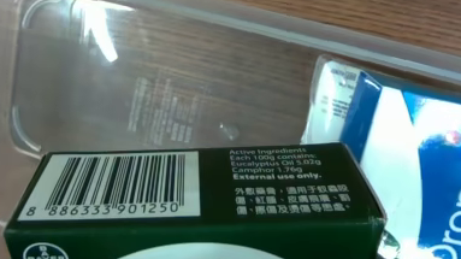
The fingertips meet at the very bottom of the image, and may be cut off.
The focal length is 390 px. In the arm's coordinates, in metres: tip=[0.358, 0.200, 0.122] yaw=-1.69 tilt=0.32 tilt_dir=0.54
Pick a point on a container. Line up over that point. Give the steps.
Container: at (11, 58)
Spot straight below the gripper: (208, 249)
Gap right in the picture: about -0.158 m
Gap up in the picture: about 0.035 m
Picture right, in the arm's axes = (cos(yaw), sin(yaw)) = (cos(-1.69), sin(-1.69)) = (-0.119, -0.993)
Picture up, in the arm's axes = (-sin(yaw), cos(yaw)) = (0.993, -0.119)
Move = gap right * picture right + gap up * picture up = -0.158 * (-0.119, -0.993) + 0.035 * (0.993, -0.119) = (0.054, 0.153) m
Goal = tip + move = (0.358, 0.200) + (0.054, 0.153) = (0.412, 0.353) m
Length of the move = sqrt(0.054^2 + 0.153^2) = 0.162 m
Lined up already (within 0.02 m)? 0.162 >= 0.02, so no
